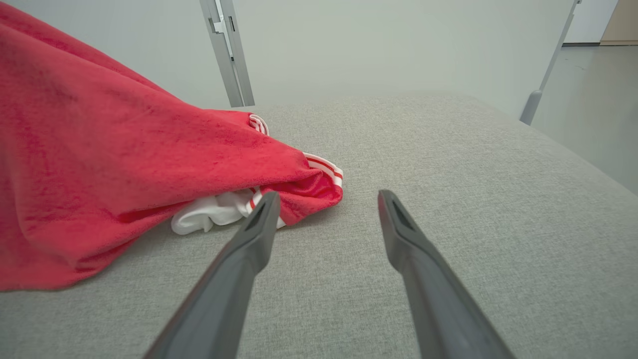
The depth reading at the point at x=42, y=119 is 17.1 cm.
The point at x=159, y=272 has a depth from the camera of 19.2 cm.
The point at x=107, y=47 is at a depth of 64.9 cm.
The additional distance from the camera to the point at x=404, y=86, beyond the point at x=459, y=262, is 58.7 cm.
